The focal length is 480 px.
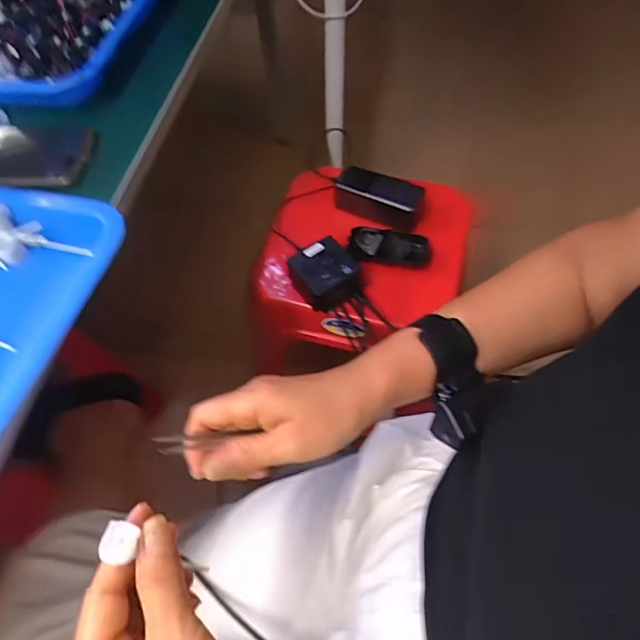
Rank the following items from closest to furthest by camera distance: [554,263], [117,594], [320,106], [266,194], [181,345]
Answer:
[117,594]
[554,263]
[181,345]
[320,106]
[266,194]

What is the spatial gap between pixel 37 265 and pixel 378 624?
36.2 cm

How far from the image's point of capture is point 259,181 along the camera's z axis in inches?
61.13

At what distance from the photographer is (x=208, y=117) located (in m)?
1.321

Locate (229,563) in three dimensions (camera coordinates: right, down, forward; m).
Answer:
(-0.082, 0.219, 0.434)

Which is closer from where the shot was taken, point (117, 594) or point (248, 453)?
point (117, 594)

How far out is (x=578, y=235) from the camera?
36.7 cm

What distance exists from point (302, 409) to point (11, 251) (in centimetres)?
25.1

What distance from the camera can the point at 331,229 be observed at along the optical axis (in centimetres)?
78.4

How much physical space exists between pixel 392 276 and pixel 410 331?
31.4 centimetres

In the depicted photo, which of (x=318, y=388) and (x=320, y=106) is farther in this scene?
(x=320, y=106)

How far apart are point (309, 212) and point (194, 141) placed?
2.561 feet

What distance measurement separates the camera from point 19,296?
1.167 ft

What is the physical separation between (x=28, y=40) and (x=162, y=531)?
0.488 m

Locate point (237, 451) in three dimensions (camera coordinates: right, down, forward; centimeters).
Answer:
(-5.4, 8.6, 31.6)

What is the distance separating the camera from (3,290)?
0.358m

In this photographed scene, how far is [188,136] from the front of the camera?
4.451 feet

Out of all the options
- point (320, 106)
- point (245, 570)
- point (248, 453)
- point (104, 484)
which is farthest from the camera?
point (320, 106)

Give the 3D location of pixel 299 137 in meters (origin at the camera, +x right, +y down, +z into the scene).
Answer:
(-0.063, -0.544, 1.442)

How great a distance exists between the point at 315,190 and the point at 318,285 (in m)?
0.215

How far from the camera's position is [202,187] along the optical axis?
1513mm

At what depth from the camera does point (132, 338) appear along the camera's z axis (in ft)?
3.717

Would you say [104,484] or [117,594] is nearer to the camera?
[117,594]
